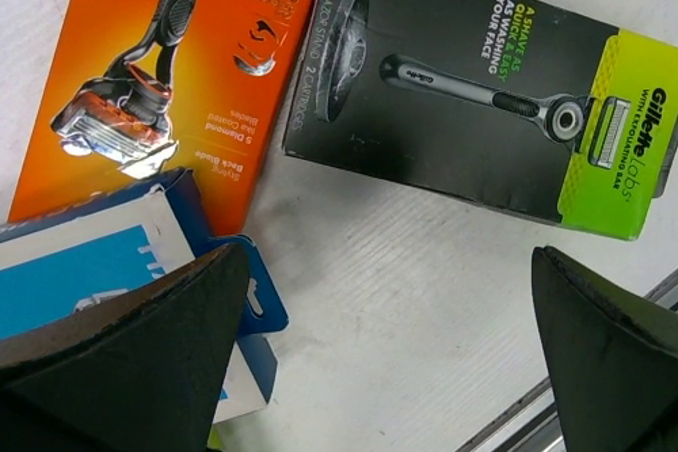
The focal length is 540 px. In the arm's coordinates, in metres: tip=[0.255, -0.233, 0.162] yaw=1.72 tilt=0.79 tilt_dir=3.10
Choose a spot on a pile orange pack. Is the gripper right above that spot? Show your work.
Pile orange pack: at (190, 3)
Going straight down, the gripper lands at: (354, 194)
Error right in the image ~ -0.075 m
Error up in the image ~ 0.092 m
Image right, in the arm's axes = (cos(yaw), sin(yaw)) = (cos(1.72), sin(1.72)) = (-0.149, 0.989)
Image up, in the arm's axes = (-sin(yaw), cos(yaw)) = (-0.989, -0.149)
Move = error right * image right + error up * image up = -0.075 * (-0.149, 0.989) + 0.092 * (-0.989, -0.149) = (-0.080, -0.088) m
Target = tip + move = (0.255, -0.233) + (-0.080, -0.088) = (0.175, -0.321) m
Length of the move = sqrt((-0.080)**2 + (-0.088)**2) = 0.119 m
Lined up (within 0.02 m)? 0.119 >= 0.02, so no
